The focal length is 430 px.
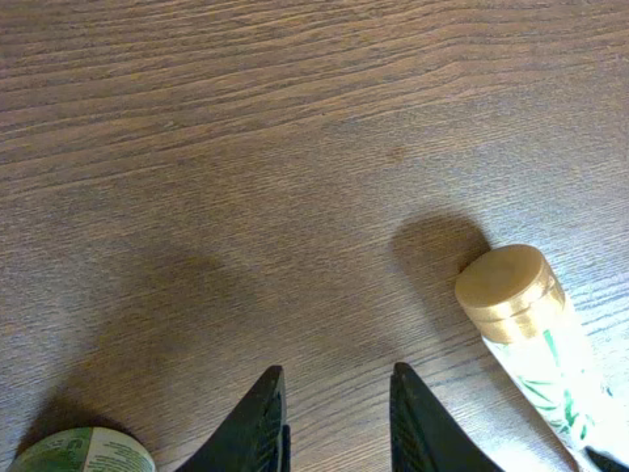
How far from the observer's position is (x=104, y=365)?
20.2 centimetres

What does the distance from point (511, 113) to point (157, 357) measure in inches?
8.61

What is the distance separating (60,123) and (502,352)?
227 mm

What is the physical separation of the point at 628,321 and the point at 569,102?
156 mm

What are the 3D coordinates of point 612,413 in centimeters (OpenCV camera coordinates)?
(16.1, 9.6, 21.7)

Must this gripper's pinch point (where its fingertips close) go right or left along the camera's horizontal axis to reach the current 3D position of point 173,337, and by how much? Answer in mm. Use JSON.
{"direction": "left", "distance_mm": 72}

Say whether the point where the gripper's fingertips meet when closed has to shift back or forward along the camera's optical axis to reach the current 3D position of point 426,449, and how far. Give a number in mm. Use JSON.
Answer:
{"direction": "back", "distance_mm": 32}

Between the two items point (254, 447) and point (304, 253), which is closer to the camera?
point (254, 447)

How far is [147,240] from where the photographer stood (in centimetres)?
19.5

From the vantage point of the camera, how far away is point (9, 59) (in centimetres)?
17.0

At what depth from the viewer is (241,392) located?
22.0 cm

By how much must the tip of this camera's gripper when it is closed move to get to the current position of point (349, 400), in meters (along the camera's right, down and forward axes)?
(0.014, 0.058, 0.140)

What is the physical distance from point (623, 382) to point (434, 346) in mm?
158

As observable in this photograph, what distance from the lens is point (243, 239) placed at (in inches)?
8.04

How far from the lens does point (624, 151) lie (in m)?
0.24

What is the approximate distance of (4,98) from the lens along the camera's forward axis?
0.17 meters

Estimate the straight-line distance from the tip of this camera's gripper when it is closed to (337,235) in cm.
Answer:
12.4

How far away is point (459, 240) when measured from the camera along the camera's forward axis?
0.23m

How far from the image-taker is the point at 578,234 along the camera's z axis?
247 millimetres

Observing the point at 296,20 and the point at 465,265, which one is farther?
the point at 465,265

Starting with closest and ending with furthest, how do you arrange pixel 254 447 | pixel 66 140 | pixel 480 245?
pixel 254 447 → pixel 66 140 → pixel 480 245

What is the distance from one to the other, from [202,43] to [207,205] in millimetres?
69

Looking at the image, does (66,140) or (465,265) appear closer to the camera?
(66,140)

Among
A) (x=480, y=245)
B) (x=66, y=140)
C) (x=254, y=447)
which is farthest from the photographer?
(x=480, y=245)

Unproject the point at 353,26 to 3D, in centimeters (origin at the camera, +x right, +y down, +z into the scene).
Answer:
(1.8, -9.6, 19.4)

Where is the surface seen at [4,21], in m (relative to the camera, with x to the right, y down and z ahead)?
(-0.117, -0.081, 0.168)

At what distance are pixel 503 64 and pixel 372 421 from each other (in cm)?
20.8
